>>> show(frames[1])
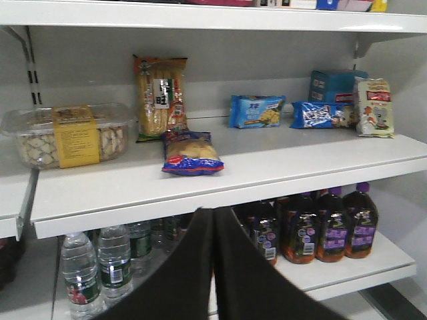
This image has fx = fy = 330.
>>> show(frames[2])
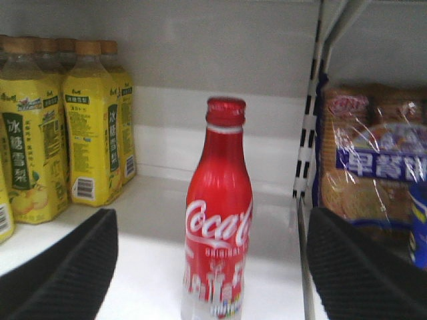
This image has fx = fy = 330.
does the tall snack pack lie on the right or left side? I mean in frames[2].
left

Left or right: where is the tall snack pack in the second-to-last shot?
right

